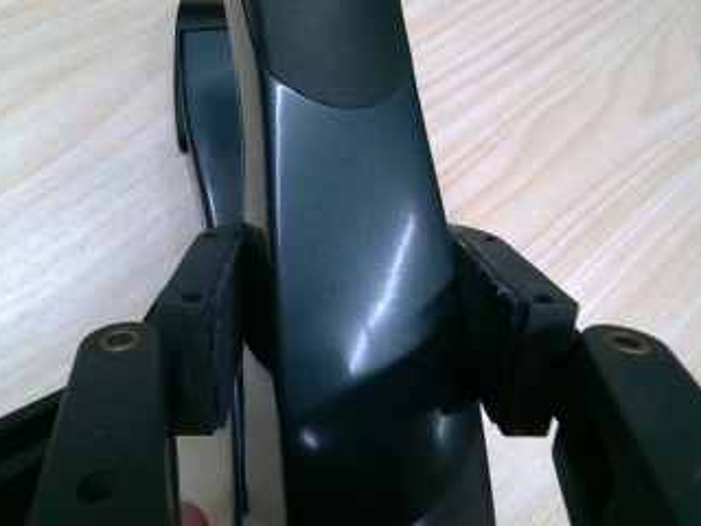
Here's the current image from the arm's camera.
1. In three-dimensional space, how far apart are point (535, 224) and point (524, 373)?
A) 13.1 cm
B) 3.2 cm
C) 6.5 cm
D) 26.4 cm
A)
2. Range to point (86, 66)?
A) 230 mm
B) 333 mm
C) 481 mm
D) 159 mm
D)
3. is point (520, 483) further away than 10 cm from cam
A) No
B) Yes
B)
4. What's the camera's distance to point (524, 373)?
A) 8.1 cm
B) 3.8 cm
A)
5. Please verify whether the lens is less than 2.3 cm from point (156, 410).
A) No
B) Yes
A)
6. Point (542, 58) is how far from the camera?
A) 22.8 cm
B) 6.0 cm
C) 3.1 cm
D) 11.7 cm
A)
